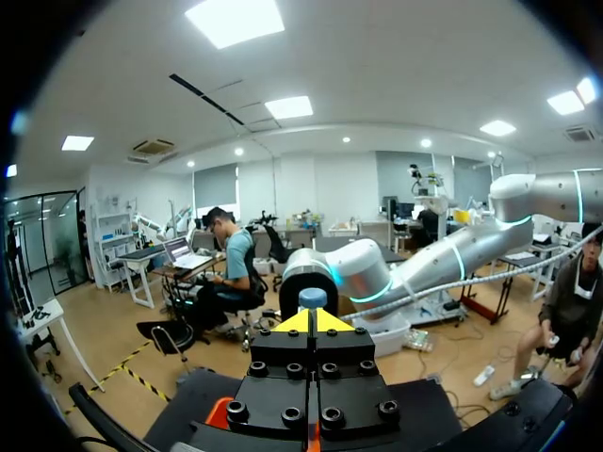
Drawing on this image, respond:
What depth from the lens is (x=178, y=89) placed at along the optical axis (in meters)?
1.371

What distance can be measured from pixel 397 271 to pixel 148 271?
15.809ft

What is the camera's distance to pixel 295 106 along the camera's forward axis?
7.632ft

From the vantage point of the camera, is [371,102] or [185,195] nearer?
[371,102]

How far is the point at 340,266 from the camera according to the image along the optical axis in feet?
1.226

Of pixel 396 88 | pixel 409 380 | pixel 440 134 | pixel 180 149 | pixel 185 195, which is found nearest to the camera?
pixel 409 380

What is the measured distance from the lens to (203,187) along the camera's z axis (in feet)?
17.224

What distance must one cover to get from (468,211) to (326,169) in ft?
11.188

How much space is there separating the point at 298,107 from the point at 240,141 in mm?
1553

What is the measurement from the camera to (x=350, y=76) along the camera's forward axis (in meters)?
1.664

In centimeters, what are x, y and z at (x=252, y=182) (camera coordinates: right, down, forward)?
(-155.6, -142.3, 505.2)

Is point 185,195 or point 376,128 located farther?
point 185,195

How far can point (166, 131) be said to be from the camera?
2238 mm

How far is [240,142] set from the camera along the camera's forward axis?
3414 mm

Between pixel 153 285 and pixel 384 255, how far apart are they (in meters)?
3.799

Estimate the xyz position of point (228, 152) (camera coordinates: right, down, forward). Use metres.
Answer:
(-1.845, -1.861, 3.911)

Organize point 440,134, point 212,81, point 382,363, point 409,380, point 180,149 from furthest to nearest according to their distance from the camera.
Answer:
point 180,149
point 440,134
point 212,81
point 382,363
point 409,380

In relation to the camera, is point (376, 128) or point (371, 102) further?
point (376, 128)

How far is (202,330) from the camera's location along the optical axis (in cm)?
164.4

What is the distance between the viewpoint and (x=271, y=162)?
16.166 feet

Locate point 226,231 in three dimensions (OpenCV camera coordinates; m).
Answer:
(-0.651, -0.033, 1.444)

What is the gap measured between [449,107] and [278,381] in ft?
11.086

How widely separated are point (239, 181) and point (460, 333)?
18.366 ft
